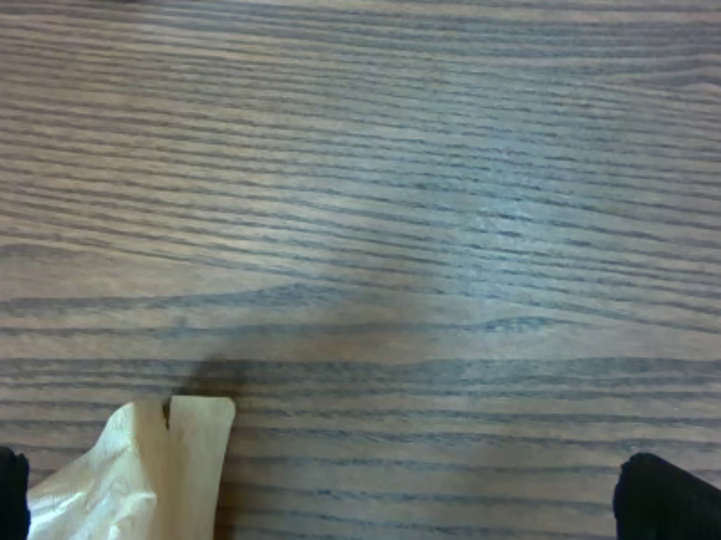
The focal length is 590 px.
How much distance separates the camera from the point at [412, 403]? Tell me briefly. It's 19.2 centimetres away.
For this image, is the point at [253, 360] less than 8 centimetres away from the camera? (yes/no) no
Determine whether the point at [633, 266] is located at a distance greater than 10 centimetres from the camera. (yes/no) yes
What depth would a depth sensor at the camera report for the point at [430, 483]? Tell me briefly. It's 19.0 centimetres away.
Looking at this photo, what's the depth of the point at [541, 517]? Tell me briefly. The point at [541, 517] sits about 18.8 centimetres away.
